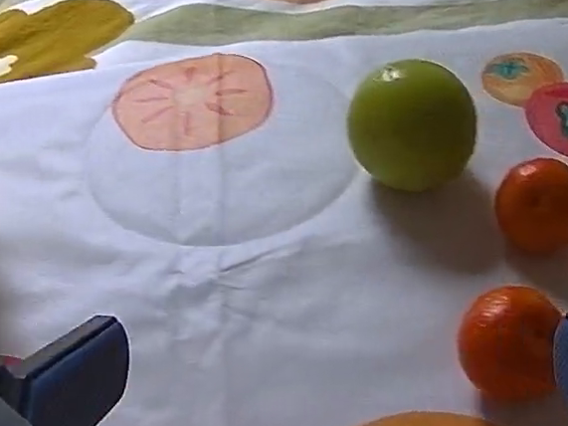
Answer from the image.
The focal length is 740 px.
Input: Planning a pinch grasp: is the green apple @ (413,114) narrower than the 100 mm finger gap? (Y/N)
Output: Y
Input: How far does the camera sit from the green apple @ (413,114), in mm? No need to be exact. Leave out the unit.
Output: 293
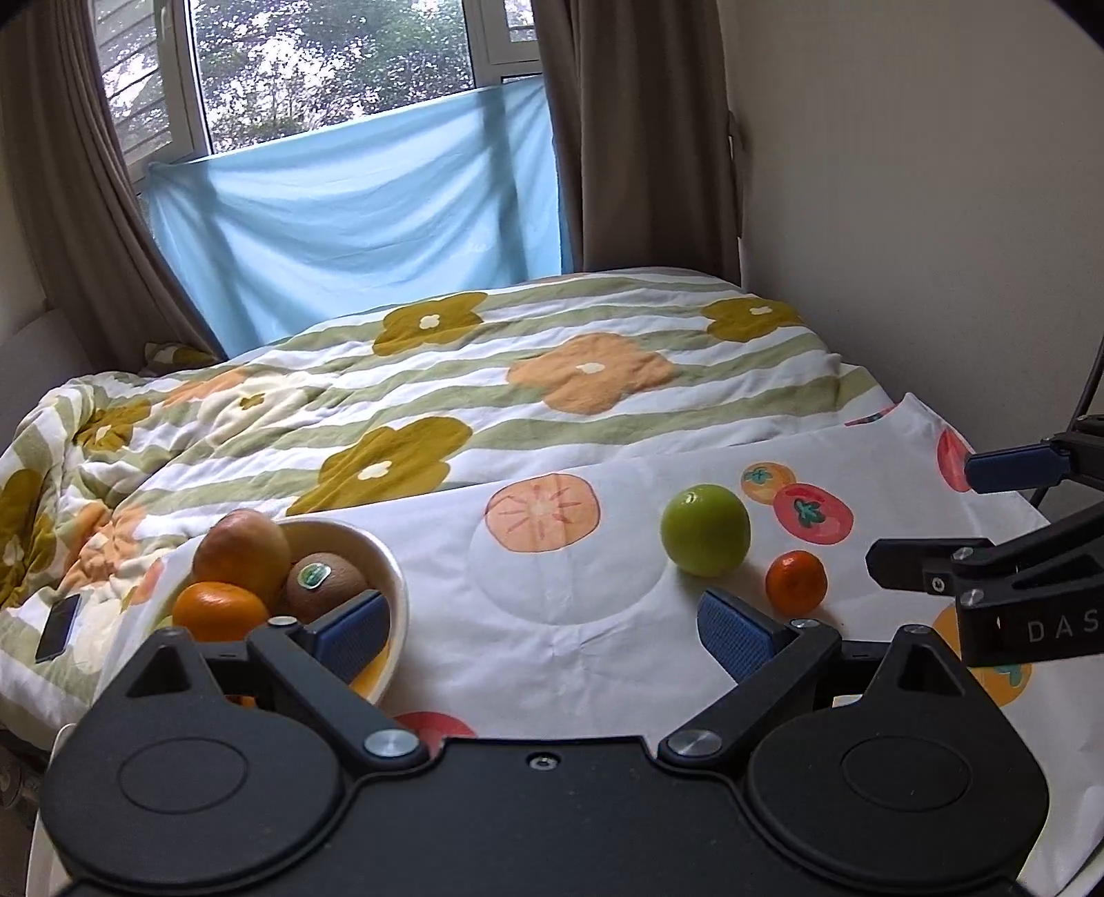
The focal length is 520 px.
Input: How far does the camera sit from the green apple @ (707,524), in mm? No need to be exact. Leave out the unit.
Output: 280
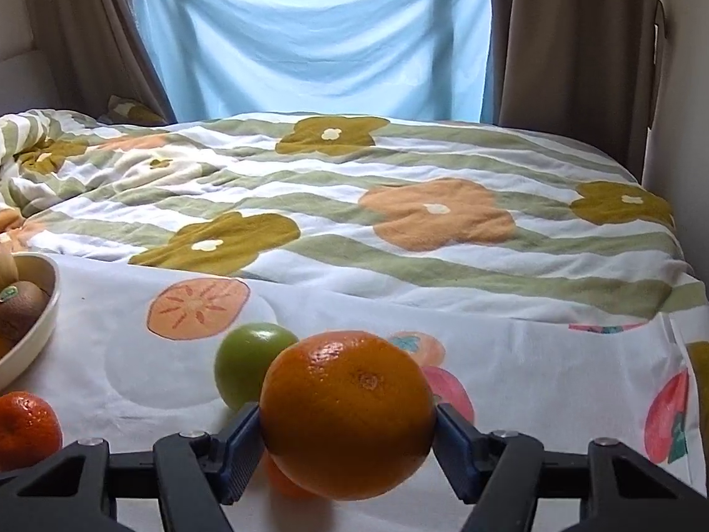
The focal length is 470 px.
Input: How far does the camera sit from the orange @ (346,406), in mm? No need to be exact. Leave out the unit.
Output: 117
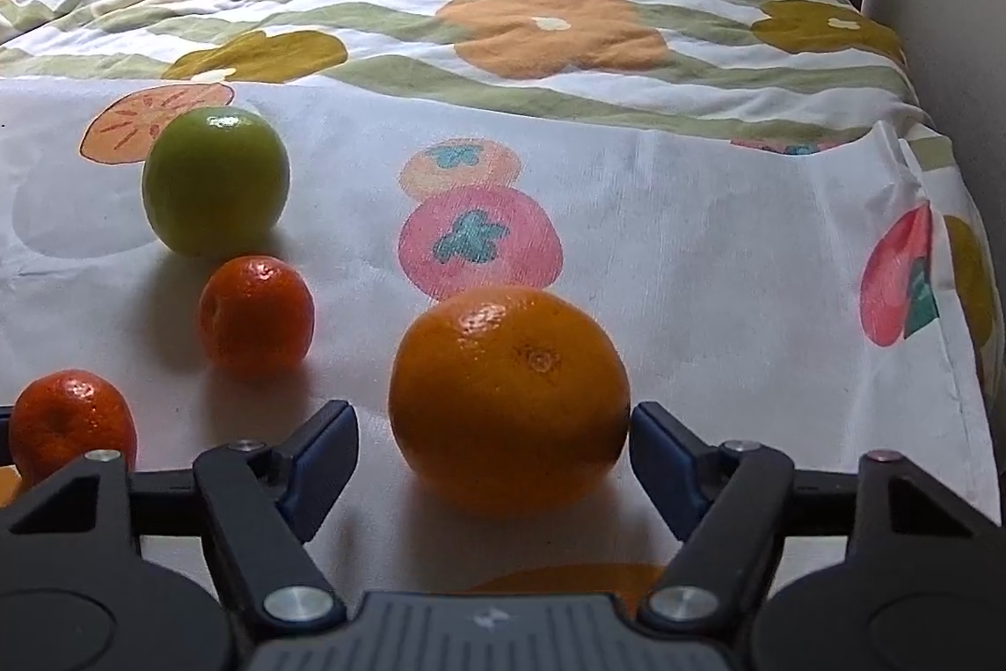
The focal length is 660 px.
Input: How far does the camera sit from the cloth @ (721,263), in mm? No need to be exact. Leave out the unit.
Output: 222
